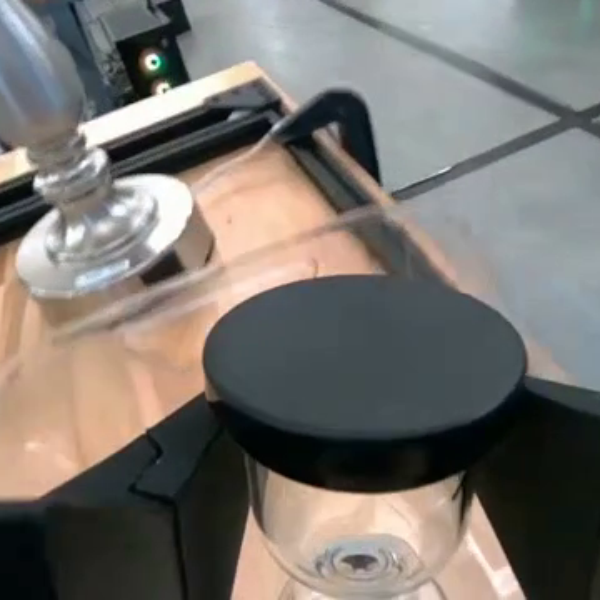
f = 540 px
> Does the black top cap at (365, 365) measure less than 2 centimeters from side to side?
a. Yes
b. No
b
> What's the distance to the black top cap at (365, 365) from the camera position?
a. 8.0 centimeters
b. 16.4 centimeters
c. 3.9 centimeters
a
